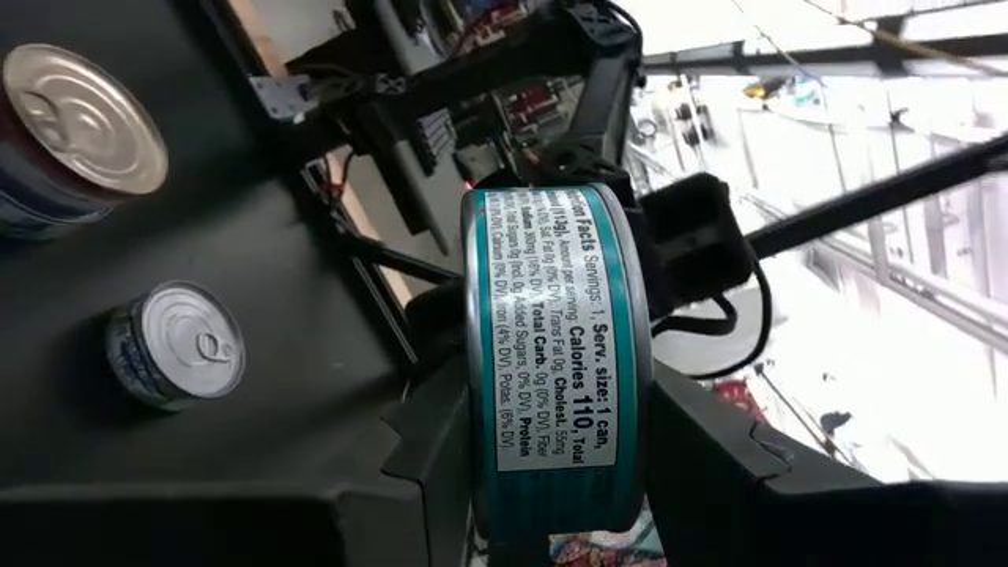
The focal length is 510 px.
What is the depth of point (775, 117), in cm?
364.0
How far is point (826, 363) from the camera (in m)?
3.77
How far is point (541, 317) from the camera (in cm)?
9.0
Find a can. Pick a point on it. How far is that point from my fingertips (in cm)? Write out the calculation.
Where the fingertips would meet: at (555, 377), depth ~ 11.0 cm
Can: at (174, 337), depth ~ 33.1 cm
Ahead = object depth - fingertip depth = 33.1 - 11.0 = 22.1 cm
Right of the fingertips ~ -22.9 cm
Down from the fingertips ~ 1.4 cm
Distance = sqrt(ahead**2 + right**2 + down**2) = sqrt(22.1**2 + (-22.9)**2 + 1.4**2) = 31.9 cm
